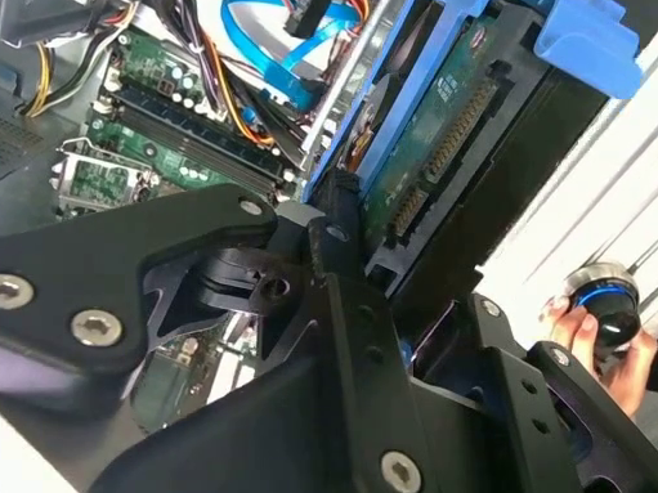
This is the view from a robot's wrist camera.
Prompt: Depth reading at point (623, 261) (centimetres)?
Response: It's roughly 46.3 centimeters from the lens.

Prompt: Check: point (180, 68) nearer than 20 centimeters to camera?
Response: nope

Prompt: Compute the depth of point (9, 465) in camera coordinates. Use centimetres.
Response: The camera is 6.3 centimeters from point (9, 465).

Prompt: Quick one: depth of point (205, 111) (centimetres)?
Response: Its depth is about 38.4 centimeters.

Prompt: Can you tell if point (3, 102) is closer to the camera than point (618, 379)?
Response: yep

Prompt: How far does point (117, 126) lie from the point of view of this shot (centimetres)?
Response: It's about 40.8 centimeters away.

